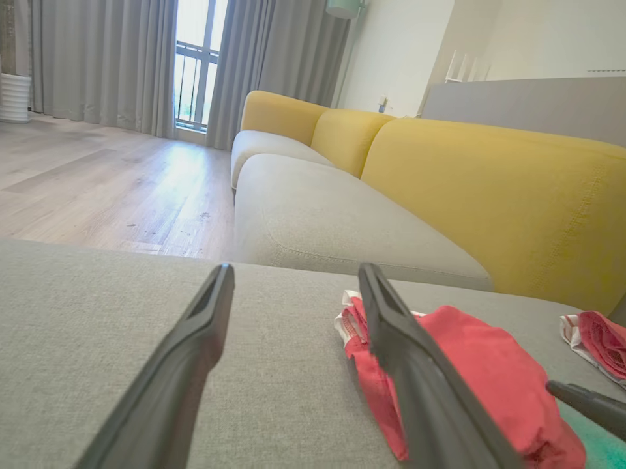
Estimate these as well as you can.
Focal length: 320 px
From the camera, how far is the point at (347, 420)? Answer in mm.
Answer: 212 mm
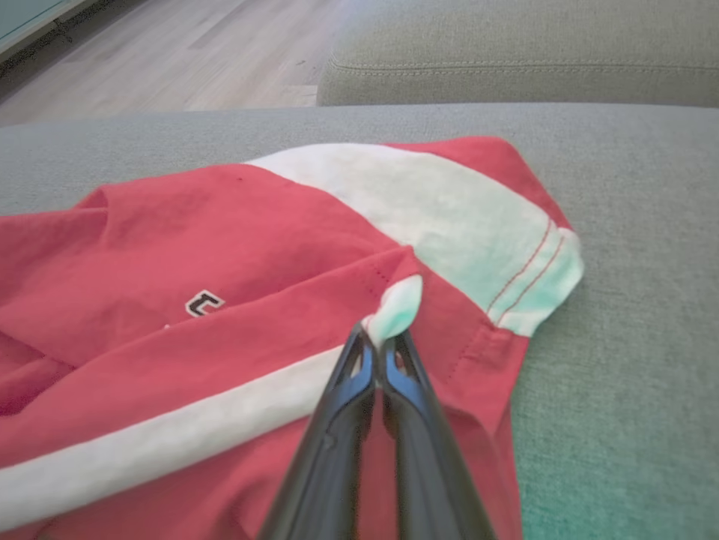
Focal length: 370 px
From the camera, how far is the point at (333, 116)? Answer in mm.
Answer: 267 mm
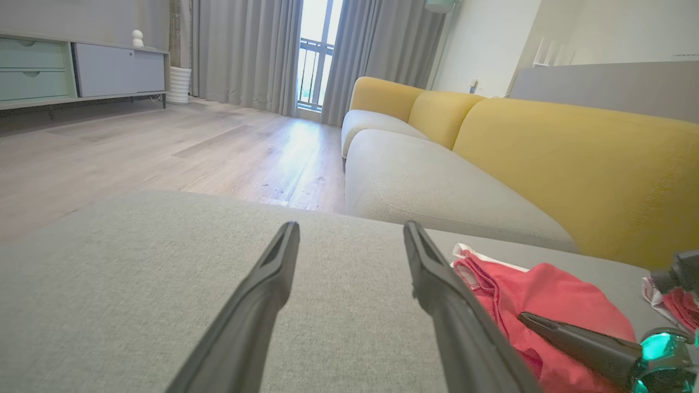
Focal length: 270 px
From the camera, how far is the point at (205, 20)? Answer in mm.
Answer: 3053 mm
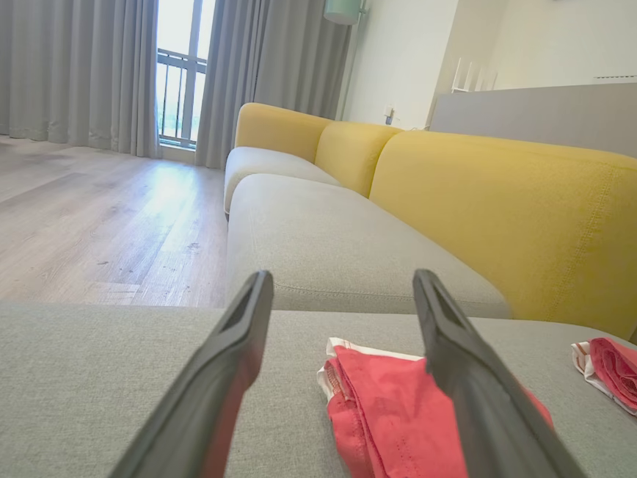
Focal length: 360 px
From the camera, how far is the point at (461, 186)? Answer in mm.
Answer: 1037 mm
